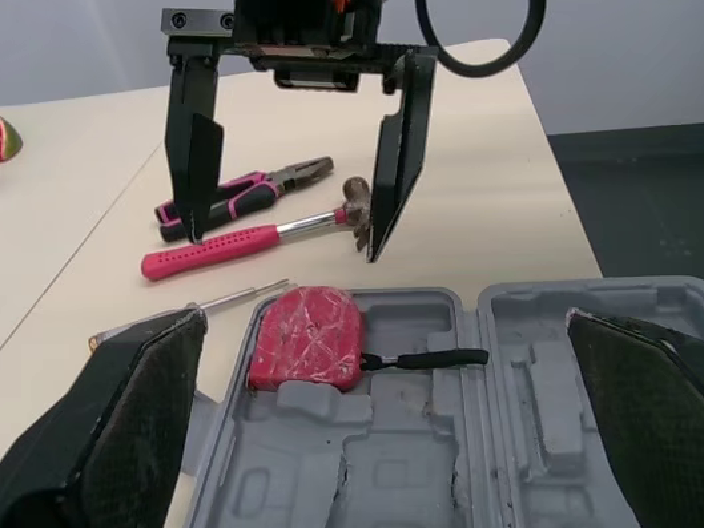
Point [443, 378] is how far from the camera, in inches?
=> roughly 9.8 in
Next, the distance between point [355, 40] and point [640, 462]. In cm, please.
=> roughly 15.3 cm
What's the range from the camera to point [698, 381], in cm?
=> roughly 6.7 cm
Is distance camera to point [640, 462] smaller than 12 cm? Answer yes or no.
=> yes
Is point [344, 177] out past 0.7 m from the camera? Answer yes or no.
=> no
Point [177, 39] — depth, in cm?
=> roughly 19.4 cm
